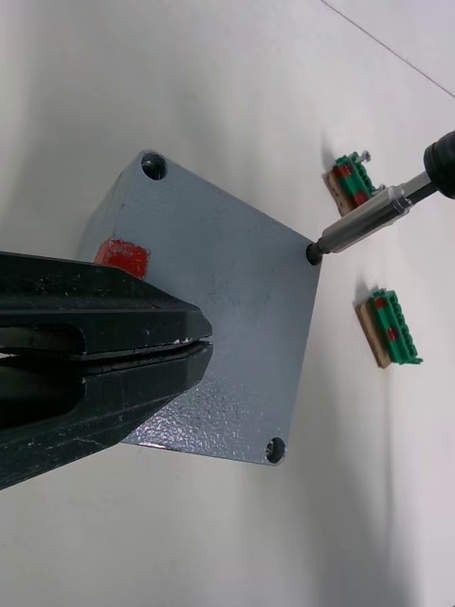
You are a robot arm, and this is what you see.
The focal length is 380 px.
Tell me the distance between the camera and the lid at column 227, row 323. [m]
Around 0.11 meters.
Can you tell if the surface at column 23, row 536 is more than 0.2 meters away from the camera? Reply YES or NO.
NO.
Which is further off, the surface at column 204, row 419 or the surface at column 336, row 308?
The surface at column 336, row 308.
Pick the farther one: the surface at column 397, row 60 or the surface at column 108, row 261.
The surface at column 397, row 60.
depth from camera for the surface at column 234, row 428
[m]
Around 0.11 meters.
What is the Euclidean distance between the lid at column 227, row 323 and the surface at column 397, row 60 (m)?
Around 0.25 meters.
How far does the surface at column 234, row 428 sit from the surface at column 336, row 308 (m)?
Around 0.12 meters.
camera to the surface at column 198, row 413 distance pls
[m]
Around 0.10 meters.
